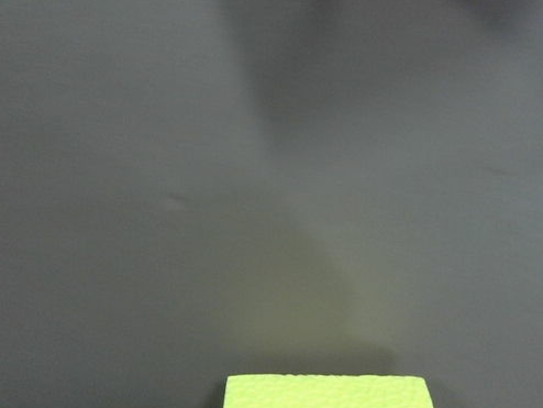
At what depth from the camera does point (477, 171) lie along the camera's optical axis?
165 mm

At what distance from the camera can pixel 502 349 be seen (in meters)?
0.18

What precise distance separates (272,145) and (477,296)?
9.0 cm

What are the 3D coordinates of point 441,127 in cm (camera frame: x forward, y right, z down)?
(16.1, 5.4, -2.5)

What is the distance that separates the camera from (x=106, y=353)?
0.599 feet

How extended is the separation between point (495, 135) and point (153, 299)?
12.6 cm

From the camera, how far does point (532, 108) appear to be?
159 millimetres

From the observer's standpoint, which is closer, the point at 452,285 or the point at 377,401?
the point at 377,401

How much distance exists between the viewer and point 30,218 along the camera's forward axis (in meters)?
0.17

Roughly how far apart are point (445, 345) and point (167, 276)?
102 mm

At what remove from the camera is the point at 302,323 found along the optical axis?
180mm

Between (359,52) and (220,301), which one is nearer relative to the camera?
(359,52)

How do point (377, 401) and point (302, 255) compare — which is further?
point (302, 255)

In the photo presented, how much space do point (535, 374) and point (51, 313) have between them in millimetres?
176

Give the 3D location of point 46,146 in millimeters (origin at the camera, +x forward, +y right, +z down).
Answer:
(162, -70, -18)

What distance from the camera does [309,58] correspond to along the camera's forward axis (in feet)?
0.51

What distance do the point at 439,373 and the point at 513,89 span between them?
0.339 ft

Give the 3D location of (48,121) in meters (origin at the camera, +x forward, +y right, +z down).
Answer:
(0.160, -0.068, -0.025)

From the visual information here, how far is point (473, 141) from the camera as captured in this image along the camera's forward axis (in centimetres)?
16.2

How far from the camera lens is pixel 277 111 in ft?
0.52
